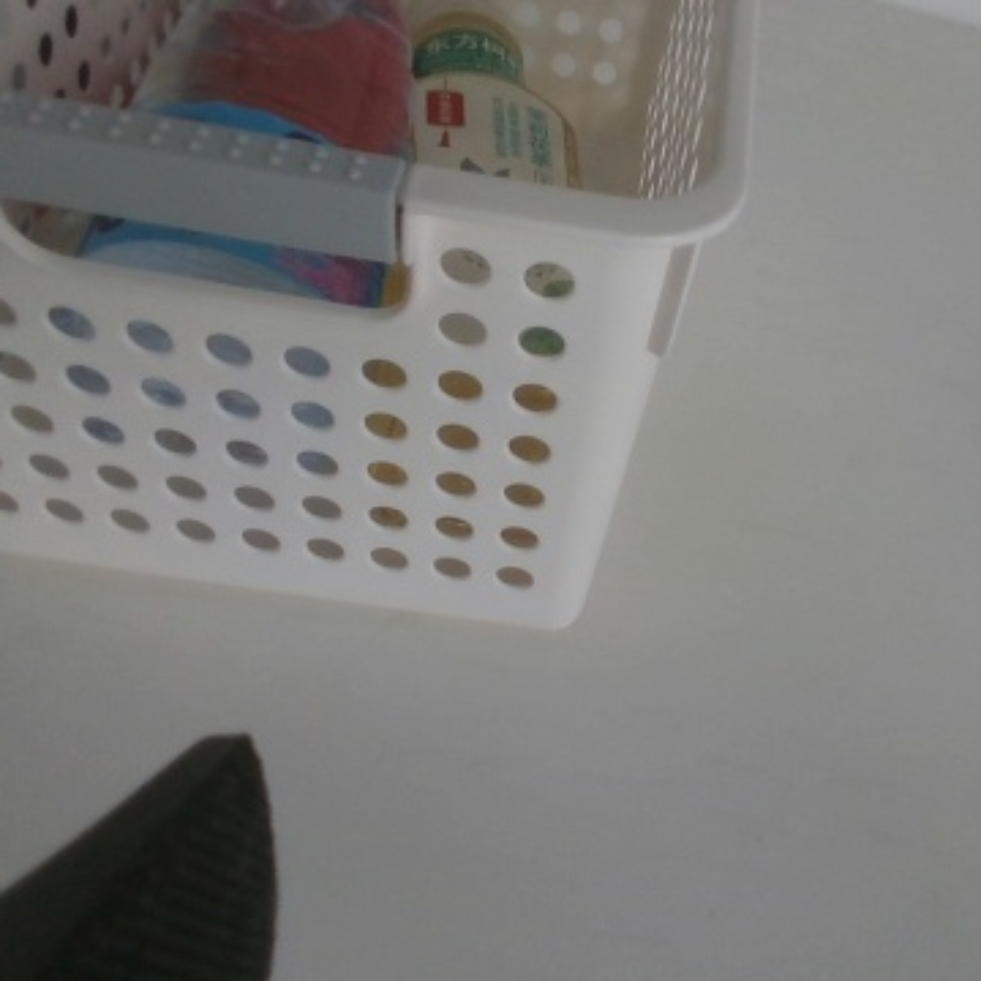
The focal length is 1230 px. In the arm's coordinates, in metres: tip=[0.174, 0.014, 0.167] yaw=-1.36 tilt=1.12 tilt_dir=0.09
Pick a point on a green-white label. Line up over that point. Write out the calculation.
Green-white label: at (475, 88)
Where the gripper would land: below the picture
Error right in the picture ≈ -0.024 m
Error up in the picture ≈ 0.274 m
Picture right, in the arm's axes = (cos(yaw), sin(yaw)) = (cos(-1.36), sin(-1.36)) = (0.209, -0.978)
Picture up, in the arm's axes = (-sin(yaw), cos(yaw)) = (0.978, 0.209)
Move = error right × picture right + error up × picture up = -0.024 × (0.209, -0.978) + 0.274 × (0.978, 0.209) = (0.263, 0.081) m
Goal = tip + move = (0.174, 0.014) + (0.263, 0.081) = (0.437, 0.095) m
Distance to move = √(0.263² + 0.081²) = 0.275 m
Lined up already (within 0.02 m)? 0.275 ≥ 0.02, so no
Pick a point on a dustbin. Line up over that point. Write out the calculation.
Dustbin: at (265, 434)
Where the gripper would land: below the picture
Error right in the picture ≈ -0.059 m
Error up in the picture ≈ 0.125 m
Picture right, in the arm's axes = (cos(yaw), sin(yaw)) = (cos(-1.36), sin(-1.36)) = (0.209, -0.978)
Picture up, in the arm's axes = (-sin(yaw), cos(yaw)) = (0.978, 0.209)
Move = error right × picture right + error up × picture up = -0.059 × (0.209, -0.978) + 0.125 × (0.978, 0.209) = (0.110, 0.084) m
Goal = tip + move = (0.174, 0.014) + (0.110, 0.084) = (0.284, 0.098) m
Distance to move = √(0.110² + 0.084²) = 0.138 m
Lined up already (within 0.02 m)? 0.138 ≥ 0.02, so no
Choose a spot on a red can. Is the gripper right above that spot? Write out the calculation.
Red can: at (306, 64)
Where the gripper would land: below the picture
Error right in the picture ≈ -0.066 m
Error up in the picture ≈ 0.226 m
Picture right, in the arm's axes = (cos(yaw), sin(yaw)) = (cos(-1.36), sin(-1.36)) = (0.209, -0.978)
Picture up, in the arm's axes = (-sin(yaw), cos(yaw)) = (0.978, 0.209)
Move = error right × picture right + error up × picture up = -0.066 × (0.209, -0.978) + 0.226 × (0.978, 0.209) = (0.207, 0.112) m
Goal = tip + move = (0.174, 0.014) + (0.207, 0.112) = (0.381, 0.126) m
Distance to move = √(0.207² + 0.112²) = 0.235 m
Lined up (within 0.02 m)? 0.235 ≥ 0.02, so no
